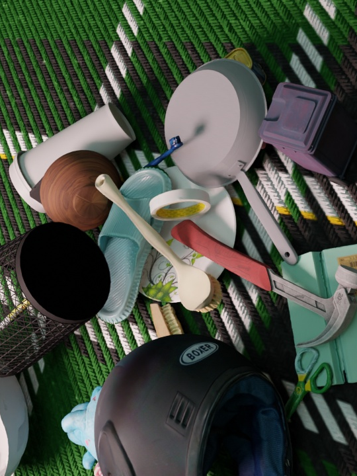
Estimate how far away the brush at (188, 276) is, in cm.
93.2
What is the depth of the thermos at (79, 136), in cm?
112.0
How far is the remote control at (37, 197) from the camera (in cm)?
109.7
